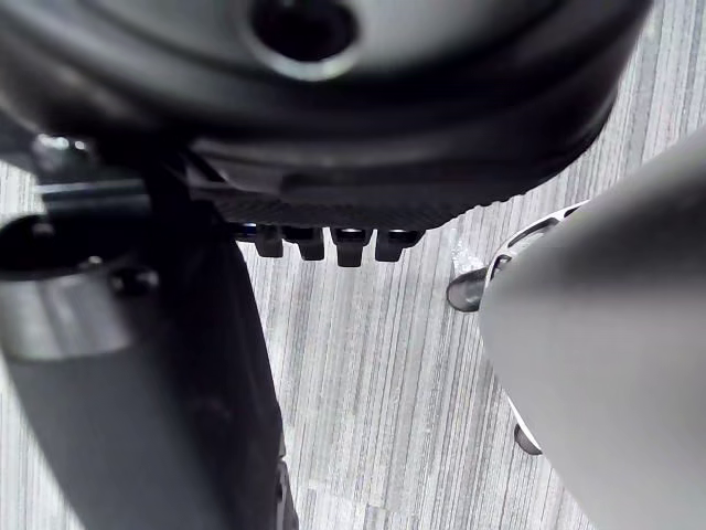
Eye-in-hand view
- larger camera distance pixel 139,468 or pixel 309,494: Pixel 309,494.
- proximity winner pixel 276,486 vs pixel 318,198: Pixel 318,198.
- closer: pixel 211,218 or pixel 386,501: Pixel 211,218.
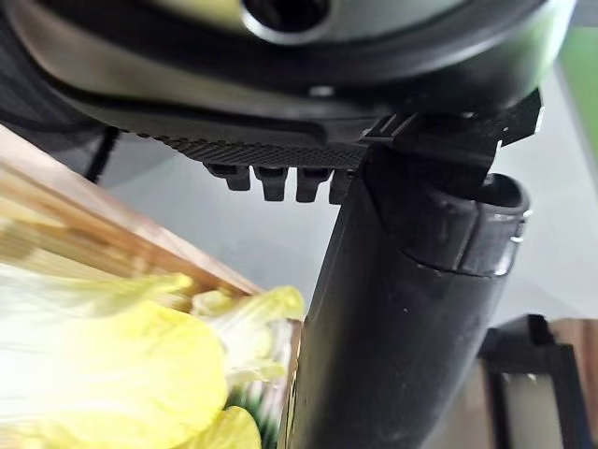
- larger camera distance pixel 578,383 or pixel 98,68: Pixel 578,383.
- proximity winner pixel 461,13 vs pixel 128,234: Pixel 461,13.
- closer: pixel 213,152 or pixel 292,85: Pixel 292,85.
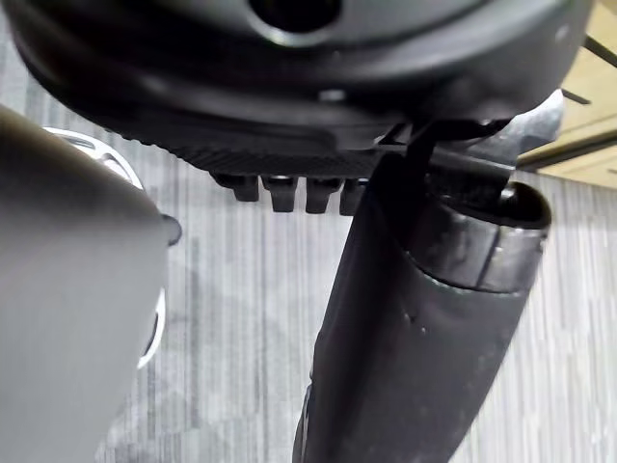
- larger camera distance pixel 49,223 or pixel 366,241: Pixel 49,223.
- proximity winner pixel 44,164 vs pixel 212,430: Pixel 44,164.
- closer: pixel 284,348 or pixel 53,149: Pixel 53,149.
